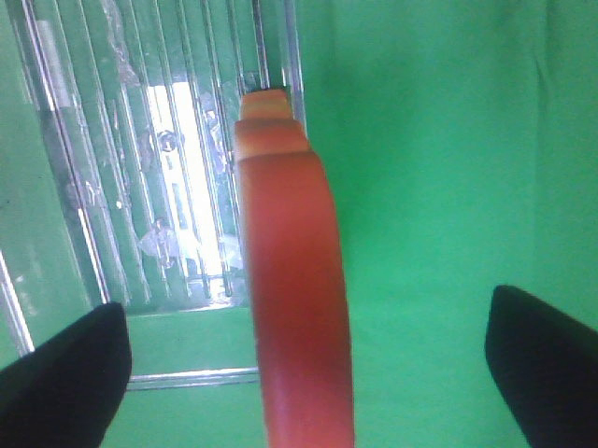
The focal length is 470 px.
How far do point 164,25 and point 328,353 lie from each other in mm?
173

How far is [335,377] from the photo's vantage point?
10.6 centimetres

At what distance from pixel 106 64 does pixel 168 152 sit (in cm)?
4.8

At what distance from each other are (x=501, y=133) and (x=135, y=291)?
0.207m

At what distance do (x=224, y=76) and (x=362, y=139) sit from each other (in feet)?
0.238

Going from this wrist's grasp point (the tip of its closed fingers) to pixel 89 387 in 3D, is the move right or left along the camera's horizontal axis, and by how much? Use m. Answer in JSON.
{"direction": "left", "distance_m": 0.046}

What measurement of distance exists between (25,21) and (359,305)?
0.704 feet

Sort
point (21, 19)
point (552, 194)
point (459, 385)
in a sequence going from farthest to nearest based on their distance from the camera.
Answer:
1. point (459, 385)
2. point (552, 194)
3. point (21, 19)

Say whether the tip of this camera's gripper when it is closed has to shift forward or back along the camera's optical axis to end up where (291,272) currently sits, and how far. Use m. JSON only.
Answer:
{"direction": "back", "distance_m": 0.020}

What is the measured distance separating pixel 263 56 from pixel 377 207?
93 millimetres

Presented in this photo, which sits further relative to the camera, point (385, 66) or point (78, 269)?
point (78, 269)

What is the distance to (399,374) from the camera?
10.82 inches

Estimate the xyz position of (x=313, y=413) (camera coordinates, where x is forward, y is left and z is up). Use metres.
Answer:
(0.107, -0.003, -0.047)

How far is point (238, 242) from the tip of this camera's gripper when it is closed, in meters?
0.132

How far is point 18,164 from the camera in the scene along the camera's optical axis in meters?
0.235

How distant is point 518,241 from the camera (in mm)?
245

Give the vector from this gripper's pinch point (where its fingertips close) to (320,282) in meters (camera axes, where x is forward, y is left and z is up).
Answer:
(-0.019, -0.005, 0.015)

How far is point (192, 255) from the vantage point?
251 mm

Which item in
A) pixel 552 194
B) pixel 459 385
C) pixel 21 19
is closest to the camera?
pixel 21 19

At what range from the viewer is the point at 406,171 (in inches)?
9.22

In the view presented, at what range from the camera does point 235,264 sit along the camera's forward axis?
25.3 cm

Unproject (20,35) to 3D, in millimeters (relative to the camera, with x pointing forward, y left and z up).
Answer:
(215, 127, 79)

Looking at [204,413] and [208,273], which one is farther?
[204,413]

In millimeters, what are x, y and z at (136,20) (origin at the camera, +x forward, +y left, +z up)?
(213, 73, 85)

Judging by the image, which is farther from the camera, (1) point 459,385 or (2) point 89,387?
(1) point 459,385

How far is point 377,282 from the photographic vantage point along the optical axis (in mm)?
255

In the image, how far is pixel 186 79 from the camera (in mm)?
221
